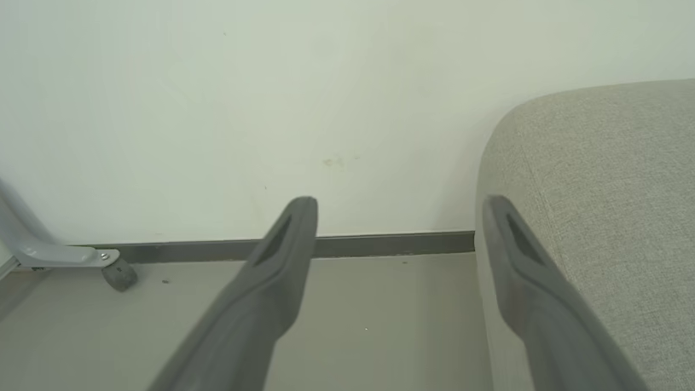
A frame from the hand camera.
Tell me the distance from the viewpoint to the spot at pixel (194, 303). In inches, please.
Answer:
approximately 31.3 inches
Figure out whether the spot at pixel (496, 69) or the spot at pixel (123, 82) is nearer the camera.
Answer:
the spot at pixel (496, 69)
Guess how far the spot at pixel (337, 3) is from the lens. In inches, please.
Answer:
approximately 21.8 inches
